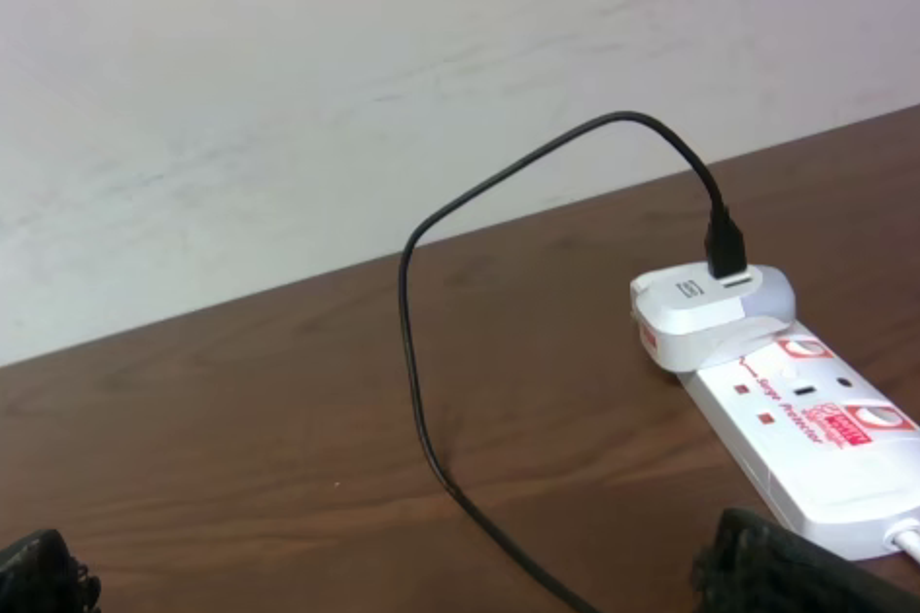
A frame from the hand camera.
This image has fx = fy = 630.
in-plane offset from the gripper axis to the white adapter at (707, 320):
right by 15.7 centimeters, down by 4.2 centimeters
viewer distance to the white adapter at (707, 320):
30.1 centimeters
